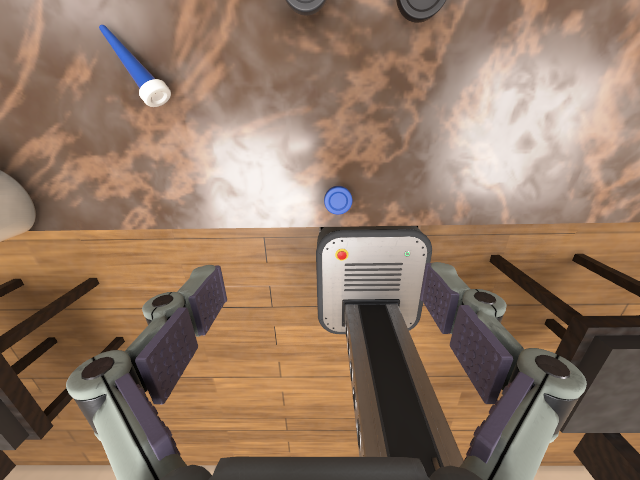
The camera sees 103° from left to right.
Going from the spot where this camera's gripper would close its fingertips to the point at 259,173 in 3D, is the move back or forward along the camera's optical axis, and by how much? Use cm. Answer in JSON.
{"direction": "forward", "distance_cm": 15.2}

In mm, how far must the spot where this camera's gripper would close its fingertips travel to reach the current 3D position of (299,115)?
199

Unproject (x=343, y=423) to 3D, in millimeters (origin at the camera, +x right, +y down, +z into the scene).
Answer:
(156, 1221, 1697)

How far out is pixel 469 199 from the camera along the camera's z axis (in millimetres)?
300

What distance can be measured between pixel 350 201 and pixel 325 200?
29 mm

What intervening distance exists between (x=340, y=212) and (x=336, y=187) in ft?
0.097

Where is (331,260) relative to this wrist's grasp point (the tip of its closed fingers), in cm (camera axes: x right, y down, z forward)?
(4.0, 5.1, 77.8)

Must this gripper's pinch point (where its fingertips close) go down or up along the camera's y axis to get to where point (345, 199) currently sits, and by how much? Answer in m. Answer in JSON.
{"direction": "up", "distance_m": 0.069}

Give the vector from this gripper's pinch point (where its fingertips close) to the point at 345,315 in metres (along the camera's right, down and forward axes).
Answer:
(0.096, 0.265, 0.833)

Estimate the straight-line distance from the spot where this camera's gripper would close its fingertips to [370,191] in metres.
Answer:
0.186

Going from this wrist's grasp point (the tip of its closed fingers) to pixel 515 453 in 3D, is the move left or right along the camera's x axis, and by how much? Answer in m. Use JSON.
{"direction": "right", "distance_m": 0.043}

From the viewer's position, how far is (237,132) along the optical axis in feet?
0.894

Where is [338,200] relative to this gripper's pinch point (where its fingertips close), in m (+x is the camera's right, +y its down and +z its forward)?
(0.020, -0.067, 0.154)

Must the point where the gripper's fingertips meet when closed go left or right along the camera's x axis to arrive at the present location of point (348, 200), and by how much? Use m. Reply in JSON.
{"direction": "right", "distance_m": 0.031}

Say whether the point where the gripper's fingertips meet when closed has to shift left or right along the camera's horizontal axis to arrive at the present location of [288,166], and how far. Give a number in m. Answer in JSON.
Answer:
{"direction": "left", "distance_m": 0.037}

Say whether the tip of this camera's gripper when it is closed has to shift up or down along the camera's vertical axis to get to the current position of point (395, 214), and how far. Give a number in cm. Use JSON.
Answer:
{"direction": "up", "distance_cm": 5.3}

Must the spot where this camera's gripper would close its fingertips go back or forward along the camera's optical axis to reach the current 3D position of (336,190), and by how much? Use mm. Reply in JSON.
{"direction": "forward", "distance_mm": 148}

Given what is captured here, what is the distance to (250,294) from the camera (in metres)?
1.280

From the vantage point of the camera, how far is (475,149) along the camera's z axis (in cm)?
27.7

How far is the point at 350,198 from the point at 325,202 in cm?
2.9
